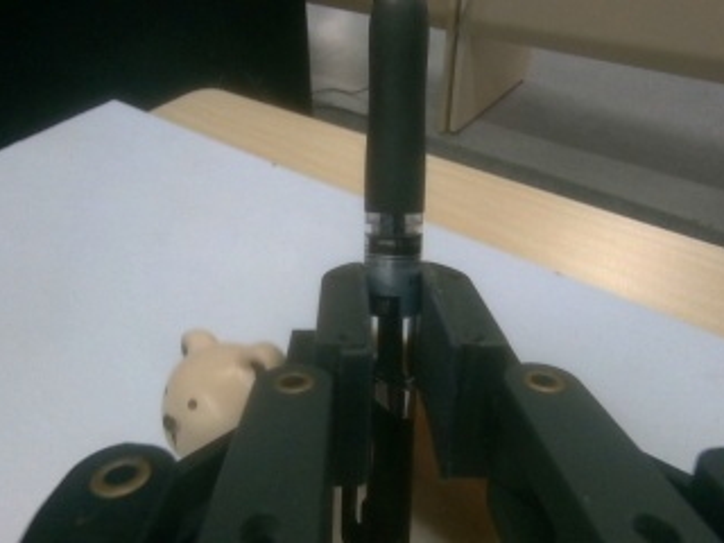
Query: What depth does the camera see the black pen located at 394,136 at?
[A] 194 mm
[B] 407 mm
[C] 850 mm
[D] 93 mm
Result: D
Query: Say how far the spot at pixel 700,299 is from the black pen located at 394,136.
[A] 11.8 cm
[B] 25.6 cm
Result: B
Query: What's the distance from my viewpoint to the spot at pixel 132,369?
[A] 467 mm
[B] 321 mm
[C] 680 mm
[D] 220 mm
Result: D
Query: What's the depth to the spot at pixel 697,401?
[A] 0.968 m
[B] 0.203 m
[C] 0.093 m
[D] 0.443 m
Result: B
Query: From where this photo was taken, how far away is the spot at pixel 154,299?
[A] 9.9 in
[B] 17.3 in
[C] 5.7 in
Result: A
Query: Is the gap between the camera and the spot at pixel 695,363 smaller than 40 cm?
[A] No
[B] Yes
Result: B
